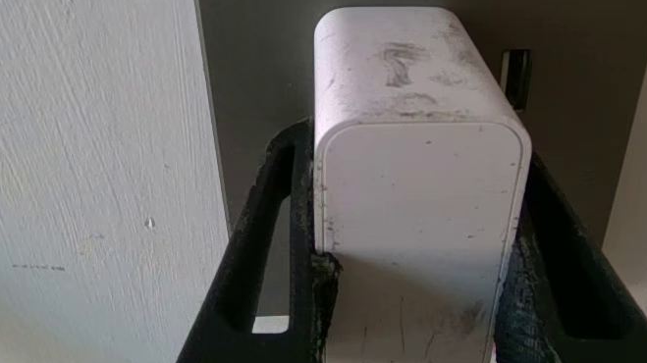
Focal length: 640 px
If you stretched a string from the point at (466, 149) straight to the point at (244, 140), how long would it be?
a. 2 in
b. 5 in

a

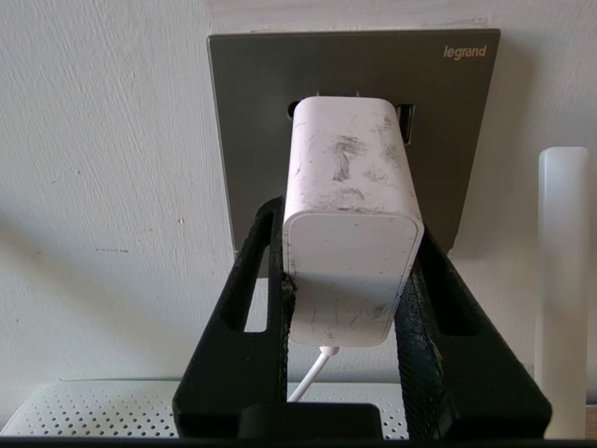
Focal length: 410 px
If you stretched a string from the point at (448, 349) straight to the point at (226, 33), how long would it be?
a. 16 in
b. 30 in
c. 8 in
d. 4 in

d

